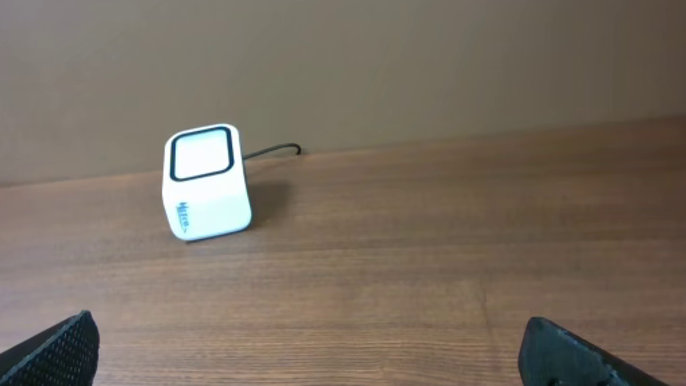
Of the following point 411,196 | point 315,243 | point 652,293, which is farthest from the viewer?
point 411,196

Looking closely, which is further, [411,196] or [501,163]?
[501,163]

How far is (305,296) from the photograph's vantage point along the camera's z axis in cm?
37.3

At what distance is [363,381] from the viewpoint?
0.296 m

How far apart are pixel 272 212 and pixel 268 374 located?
223 mm

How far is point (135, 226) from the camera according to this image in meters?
0.512

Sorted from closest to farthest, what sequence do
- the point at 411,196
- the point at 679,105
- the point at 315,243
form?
the point at 315,243, the point at 411,196, the point at 679,105

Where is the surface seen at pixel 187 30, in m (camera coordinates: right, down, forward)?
(-0.205, -0.213, 0.552)

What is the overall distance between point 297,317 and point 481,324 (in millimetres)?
139

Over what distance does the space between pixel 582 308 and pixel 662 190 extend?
19.9cm

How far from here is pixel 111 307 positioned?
15.29 inches

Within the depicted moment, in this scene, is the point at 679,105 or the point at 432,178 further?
the point at 679,105

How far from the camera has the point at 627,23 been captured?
0.538 meters

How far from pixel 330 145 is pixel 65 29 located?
1.291 feet

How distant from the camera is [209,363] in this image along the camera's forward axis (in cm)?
32.1

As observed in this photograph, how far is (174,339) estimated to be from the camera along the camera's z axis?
345mm

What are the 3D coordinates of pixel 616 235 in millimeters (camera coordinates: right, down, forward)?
(236, 36, 398)

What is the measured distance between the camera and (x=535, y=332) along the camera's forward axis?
0.094 m

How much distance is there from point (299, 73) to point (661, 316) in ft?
1.477

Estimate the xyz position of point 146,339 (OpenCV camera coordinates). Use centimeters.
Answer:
(-16.0, 11.9, 34.9)

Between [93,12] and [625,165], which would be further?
[93,12]

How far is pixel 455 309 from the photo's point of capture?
34.2 cm

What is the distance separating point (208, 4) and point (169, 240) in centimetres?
29.9
